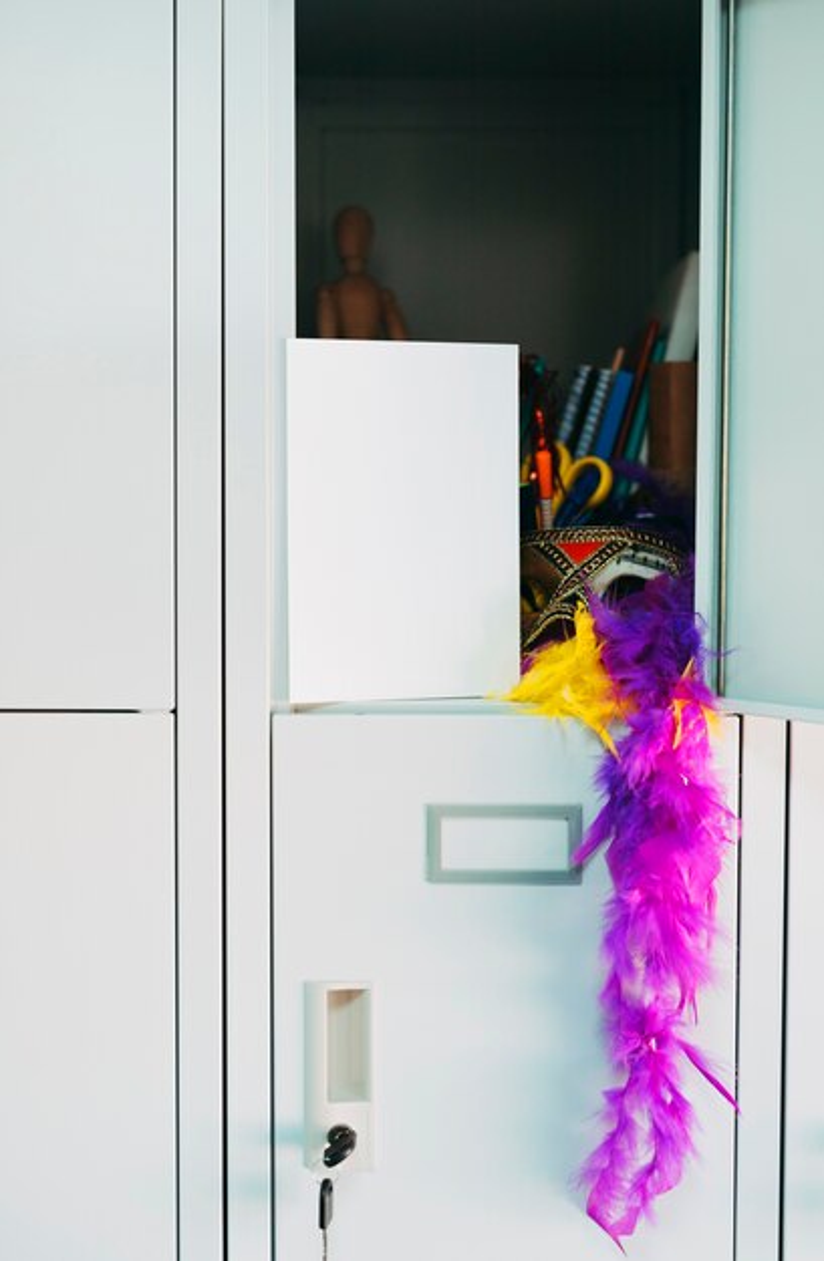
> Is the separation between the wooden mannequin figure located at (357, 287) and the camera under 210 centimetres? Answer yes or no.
Yes.
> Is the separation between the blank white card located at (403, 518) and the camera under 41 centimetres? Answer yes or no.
No.
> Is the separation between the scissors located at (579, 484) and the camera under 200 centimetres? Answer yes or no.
Yes.
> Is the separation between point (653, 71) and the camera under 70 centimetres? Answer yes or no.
No.
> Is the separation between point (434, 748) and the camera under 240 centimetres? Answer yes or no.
Yes.
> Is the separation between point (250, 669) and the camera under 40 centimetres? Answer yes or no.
No.
